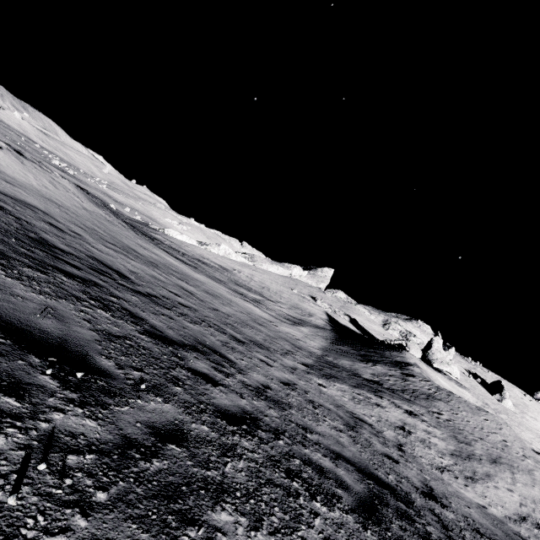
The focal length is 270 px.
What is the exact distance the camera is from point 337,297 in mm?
50219

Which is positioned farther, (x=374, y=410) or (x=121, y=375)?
(x=374, y=410)

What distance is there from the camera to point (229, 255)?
127 ft

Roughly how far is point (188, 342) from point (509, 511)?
36.5 ft

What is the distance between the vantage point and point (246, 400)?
482cm

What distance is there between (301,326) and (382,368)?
695cm

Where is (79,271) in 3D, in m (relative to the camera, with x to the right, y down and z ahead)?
(-4.14, 0.03, 5.88)

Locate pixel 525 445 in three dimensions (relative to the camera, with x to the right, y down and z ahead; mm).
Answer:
(13648, 9362, 14438)

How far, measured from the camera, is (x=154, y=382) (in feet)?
11.1

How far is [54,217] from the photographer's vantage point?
9.61m

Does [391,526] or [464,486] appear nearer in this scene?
[391,526]

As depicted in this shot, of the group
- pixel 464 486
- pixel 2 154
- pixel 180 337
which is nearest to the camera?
pixel 180 337

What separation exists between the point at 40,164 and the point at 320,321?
26.9 metres

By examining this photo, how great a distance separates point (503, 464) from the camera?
435 inches

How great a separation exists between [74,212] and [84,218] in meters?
0.45

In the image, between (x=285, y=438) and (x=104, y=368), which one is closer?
(x=104, y=368)

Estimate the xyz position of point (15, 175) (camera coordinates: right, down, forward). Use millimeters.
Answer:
(-11056, -4125, 11734)

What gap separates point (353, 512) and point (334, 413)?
4.64 metres

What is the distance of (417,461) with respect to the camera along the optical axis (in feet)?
27.3

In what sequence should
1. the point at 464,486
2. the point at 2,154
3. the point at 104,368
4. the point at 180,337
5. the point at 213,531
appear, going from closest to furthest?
the point at 213,531 → the point at 104,368 → the point at 180,337 → the point at 464,486 → the point at 2,154

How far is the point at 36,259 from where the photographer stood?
16.1ft

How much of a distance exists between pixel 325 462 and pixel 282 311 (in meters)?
20.8

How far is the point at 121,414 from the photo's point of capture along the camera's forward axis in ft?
8.08
